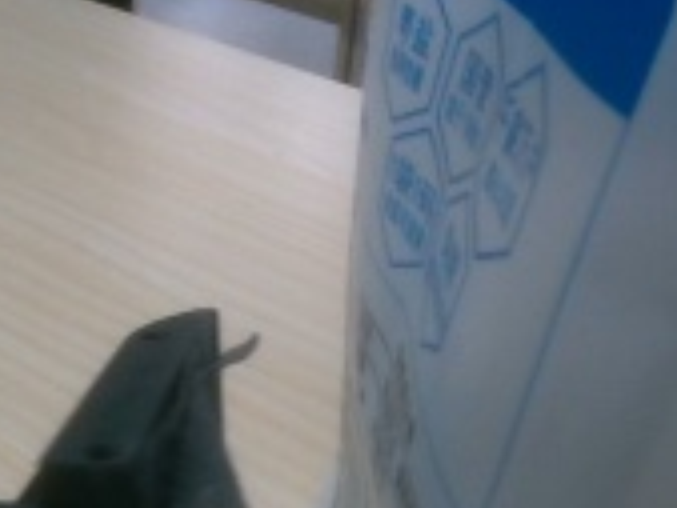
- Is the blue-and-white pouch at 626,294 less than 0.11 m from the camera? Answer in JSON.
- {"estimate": true}
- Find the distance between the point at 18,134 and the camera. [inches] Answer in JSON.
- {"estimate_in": 15.7}
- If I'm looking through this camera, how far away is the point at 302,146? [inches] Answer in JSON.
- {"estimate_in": 16.7}
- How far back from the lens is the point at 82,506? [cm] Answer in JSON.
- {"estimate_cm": 7.0}
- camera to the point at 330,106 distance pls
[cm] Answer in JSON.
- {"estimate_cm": 47.4}
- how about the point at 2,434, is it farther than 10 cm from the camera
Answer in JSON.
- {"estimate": true}
